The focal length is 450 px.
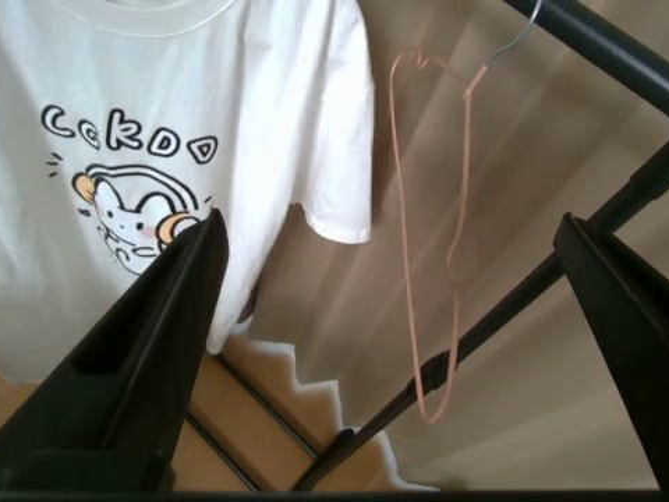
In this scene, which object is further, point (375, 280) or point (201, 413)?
point (201, 413)

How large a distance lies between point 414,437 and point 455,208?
72.9 centimetres

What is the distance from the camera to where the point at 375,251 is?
0.86 meters

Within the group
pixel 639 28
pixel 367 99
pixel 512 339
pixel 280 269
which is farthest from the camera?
pixel 280 269

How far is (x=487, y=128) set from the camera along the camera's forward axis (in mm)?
610

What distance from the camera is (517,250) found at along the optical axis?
65.8 cm

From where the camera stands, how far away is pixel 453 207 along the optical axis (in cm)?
72.3

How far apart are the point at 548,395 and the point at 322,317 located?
535 mm

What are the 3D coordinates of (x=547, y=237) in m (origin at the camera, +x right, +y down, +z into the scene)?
(0.295, -0.018, 0.608)

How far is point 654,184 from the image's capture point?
1.078 ft

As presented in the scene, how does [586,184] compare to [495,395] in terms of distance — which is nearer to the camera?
[586,184]

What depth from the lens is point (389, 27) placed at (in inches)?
24.18

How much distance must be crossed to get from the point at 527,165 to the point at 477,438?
25.19 inches

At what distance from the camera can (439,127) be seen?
0.64 m

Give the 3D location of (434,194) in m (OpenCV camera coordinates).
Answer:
(0.163, -0.092, 0.725)

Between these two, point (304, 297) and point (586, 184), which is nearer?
point (586, 184)

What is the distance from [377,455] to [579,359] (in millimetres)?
796

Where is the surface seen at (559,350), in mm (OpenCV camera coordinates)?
(367, 163, 712)

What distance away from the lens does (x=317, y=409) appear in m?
1.34

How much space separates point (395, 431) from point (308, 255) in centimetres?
60.5

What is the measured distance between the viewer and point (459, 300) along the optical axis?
2.627ft

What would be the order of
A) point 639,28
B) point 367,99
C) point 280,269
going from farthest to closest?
point 280,269 > point 367,99 > point 639,28

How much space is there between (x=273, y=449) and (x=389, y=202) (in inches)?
32.65
